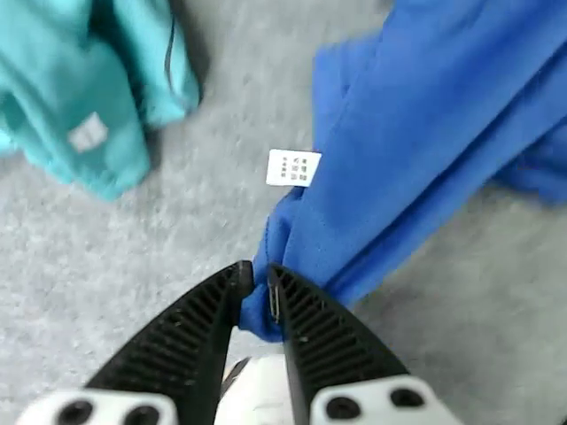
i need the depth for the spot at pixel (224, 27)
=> 22.2 centimetres.
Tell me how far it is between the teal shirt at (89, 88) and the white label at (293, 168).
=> 11.2 centimetres.
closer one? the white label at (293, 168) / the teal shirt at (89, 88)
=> The teal shirt.
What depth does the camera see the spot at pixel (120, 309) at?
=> 25.7 centimetres.
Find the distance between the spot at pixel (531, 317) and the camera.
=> 24.6 centimetres.
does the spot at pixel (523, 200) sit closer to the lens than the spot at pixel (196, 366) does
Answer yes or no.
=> No.
